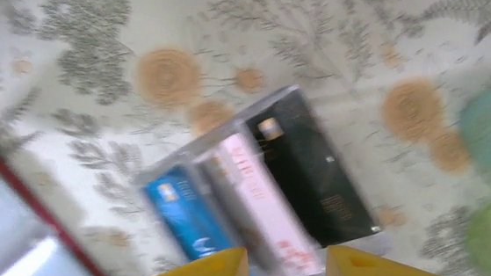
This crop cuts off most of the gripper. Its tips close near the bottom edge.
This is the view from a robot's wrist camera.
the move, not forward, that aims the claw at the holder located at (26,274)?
left: 15.9 centimetres, down: 9.6 centimetres
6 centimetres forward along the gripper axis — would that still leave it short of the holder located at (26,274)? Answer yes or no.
yes
